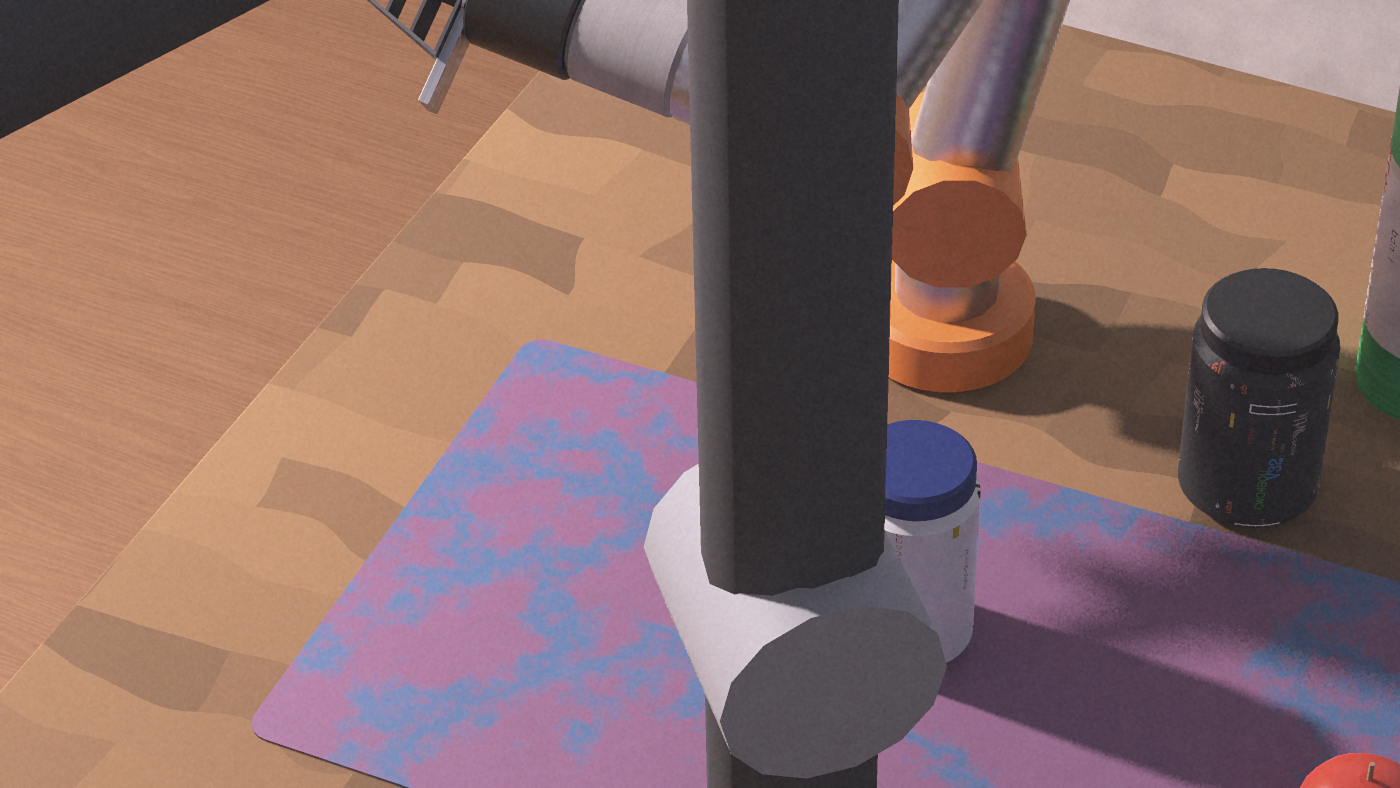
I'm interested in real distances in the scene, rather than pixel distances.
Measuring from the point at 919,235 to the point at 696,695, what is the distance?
0.872ft

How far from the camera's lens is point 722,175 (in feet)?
3.788

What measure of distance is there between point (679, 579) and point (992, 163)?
0.406m

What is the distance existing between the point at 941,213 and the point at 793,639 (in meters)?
0.432

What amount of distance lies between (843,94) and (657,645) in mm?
525

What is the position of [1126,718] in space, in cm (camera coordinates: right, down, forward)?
(20.0, 15.3, 155.4)

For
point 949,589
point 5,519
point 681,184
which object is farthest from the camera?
point 5,519

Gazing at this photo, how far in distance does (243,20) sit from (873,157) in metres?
2.029

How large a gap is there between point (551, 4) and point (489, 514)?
0.920 ft

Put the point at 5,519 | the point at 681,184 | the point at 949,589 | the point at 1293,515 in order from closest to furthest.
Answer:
the point at 949,589 < the point at 1293,515 < the point at 681,184 < the point at 5,519

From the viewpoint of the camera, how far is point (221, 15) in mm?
1029

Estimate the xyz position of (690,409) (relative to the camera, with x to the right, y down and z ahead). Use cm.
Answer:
(-0.5, 0.8, 171.9)

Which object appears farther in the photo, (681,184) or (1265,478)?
(681,184)

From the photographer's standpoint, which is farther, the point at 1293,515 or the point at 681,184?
the point at 681,184

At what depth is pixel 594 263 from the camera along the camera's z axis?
5.939 ft

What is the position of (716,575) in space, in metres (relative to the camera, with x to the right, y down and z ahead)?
(0.006, 0.071, 1.297)

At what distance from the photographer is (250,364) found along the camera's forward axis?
2.742 m

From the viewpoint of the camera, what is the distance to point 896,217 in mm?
1654

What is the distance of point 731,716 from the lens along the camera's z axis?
4.229 ft

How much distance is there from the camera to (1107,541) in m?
1.642

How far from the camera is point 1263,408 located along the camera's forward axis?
62.55 inches

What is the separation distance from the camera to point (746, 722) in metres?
1.294

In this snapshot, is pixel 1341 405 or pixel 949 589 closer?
pixel 949 589
